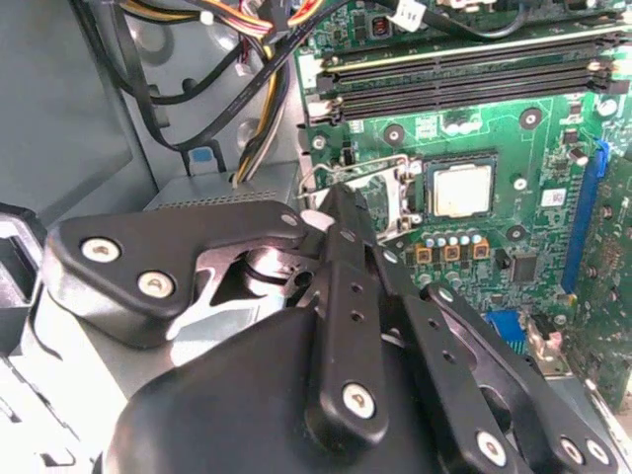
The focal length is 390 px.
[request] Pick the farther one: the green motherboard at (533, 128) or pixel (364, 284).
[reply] The green motherboard at (533, 128) is the more distant one.
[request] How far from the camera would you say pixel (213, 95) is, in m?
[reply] Approximately 0.231 meters.
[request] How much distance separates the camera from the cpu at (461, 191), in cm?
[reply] Approximately 23.3 centimeters.
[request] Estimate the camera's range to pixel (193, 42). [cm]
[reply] Depth: 21.7 centimeters.
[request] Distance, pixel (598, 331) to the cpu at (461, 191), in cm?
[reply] ~12.0 centimeters
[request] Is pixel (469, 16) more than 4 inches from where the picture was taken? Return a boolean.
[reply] True
